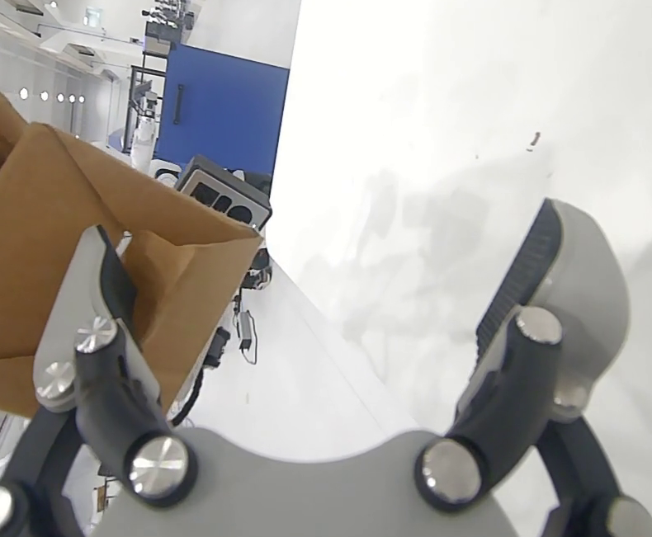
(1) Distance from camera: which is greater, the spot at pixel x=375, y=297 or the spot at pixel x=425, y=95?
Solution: spot at pixel x=375, y=297
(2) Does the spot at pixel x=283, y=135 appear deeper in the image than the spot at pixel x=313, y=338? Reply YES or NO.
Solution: NO
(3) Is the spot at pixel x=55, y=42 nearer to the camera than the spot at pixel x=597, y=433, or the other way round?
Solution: spot at pixel x=597, y=433
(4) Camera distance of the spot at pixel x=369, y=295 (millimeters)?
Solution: 371
